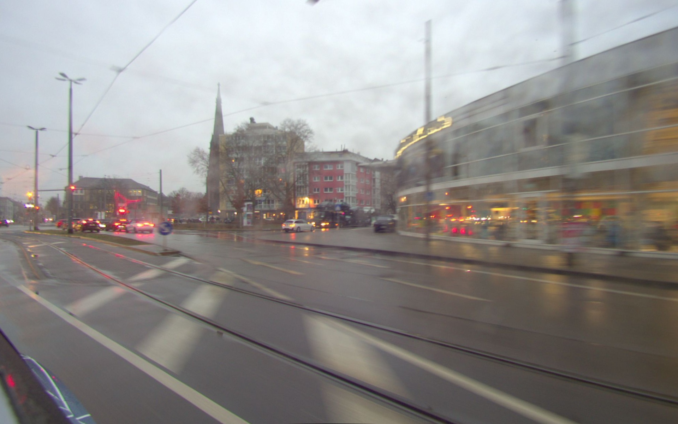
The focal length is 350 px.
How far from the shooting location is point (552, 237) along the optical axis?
49.2 feet

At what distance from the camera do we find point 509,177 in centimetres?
1608

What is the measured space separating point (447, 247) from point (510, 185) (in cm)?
467

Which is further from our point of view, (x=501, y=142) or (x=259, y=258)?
(x=501, y=142)

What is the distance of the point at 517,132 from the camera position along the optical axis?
1921 cm

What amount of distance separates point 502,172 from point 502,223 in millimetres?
6086

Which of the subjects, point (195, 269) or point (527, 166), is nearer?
point (195, 269)

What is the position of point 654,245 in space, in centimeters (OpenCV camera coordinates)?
(1059, 112, 1162)

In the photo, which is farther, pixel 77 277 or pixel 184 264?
pixel 184 264

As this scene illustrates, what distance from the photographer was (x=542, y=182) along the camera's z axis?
16.1m

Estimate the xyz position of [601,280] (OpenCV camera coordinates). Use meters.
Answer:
(6.51, 1.65, 8.57)

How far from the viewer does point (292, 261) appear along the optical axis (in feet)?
40.2

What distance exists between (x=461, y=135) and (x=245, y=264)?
15430 mm

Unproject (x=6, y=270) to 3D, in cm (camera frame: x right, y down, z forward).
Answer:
(-962, 170, 1035)

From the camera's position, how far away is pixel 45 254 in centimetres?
1523

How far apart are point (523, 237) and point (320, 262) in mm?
9517

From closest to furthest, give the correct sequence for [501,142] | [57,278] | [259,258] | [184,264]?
[57,278] < [184,264] < [259,258] < [501,142]

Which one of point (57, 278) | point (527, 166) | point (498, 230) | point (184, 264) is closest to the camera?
point (57, 278)

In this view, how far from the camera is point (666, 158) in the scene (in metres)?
11.2

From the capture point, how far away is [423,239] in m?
22.4

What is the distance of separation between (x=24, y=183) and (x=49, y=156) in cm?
2572

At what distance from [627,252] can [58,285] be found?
1665 cm

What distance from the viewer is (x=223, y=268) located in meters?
10.3
